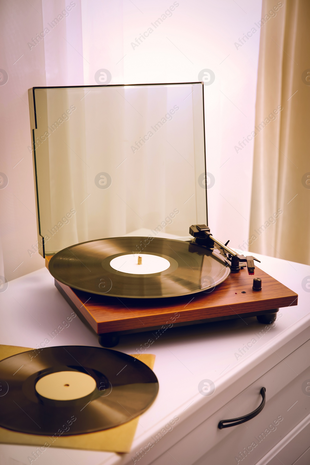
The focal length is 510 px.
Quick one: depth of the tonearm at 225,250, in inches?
37.6
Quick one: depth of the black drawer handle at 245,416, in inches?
30.0
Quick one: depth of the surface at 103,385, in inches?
26.8
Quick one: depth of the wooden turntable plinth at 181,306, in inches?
31.1
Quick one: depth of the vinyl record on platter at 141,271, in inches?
35.0
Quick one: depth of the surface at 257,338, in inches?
32.0
